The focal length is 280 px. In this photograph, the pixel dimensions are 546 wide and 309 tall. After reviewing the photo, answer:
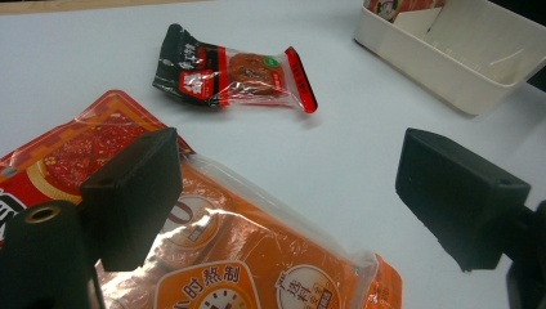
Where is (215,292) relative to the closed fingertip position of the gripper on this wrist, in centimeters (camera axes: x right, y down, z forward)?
(-3.4, 7.5, 3.4)

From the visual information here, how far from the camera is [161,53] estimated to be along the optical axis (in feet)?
0.90

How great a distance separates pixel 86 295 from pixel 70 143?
19.0cm

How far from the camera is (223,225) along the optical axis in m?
0.17

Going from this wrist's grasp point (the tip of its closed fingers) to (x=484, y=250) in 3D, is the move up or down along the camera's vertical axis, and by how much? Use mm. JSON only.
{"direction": "down", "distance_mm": 29}

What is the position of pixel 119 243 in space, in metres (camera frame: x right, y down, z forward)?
(-0.038, 0.022, 0.068)

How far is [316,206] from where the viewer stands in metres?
0.22

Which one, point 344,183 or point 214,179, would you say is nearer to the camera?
point 214,179

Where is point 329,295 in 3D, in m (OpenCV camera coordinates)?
(0.030, 0.077, 0.151)

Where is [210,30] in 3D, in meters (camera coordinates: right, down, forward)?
(-0.082, -0.163, 0.365)

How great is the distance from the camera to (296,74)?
30.2 centimetres

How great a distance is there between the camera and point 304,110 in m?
0.27

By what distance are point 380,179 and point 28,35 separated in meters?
0.37

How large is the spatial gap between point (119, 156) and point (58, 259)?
3.3 centimetres

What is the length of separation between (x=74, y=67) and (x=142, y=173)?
25.9 cm

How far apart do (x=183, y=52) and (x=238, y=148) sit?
133 mm

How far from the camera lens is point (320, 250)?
0.17m

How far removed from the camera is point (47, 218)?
62 mm

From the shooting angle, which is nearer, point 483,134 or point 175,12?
point 483,134

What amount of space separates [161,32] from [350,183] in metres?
0.28

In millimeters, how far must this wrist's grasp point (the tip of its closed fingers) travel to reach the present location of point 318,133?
171

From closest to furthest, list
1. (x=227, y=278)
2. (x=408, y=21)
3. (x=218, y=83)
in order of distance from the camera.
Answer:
(x=227, y=278), (x=218, y=83), (x=408, y=21)

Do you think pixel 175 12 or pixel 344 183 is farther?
pixel 175 12

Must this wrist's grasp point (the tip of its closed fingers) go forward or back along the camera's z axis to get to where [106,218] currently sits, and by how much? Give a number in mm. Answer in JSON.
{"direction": "back", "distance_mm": 42}

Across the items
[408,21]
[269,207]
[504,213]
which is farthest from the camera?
[408,21]

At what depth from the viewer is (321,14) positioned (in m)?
0.48

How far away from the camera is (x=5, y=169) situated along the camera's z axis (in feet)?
0.57
